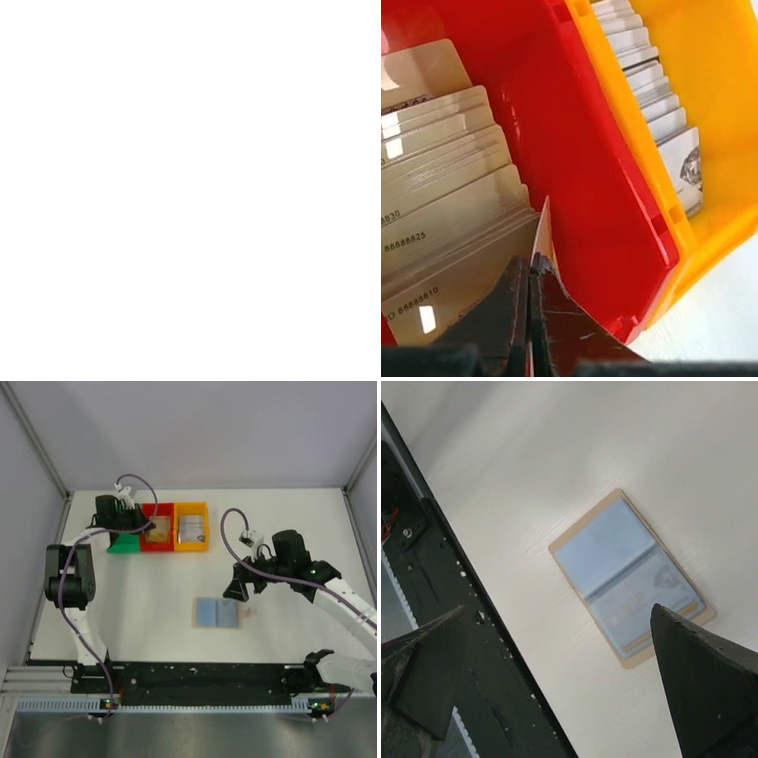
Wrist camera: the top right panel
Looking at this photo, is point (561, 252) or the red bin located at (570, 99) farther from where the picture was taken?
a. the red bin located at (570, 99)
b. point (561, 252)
b.
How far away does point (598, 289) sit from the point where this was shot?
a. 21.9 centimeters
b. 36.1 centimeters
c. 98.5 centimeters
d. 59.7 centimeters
a.
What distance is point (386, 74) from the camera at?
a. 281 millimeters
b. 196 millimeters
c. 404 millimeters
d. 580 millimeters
b.
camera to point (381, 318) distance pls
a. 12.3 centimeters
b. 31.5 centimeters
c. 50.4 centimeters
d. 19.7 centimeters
a.
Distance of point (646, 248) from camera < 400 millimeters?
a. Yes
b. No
a.
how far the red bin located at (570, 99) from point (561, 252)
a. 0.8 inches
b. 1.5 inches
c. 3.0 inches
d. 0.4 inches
c.
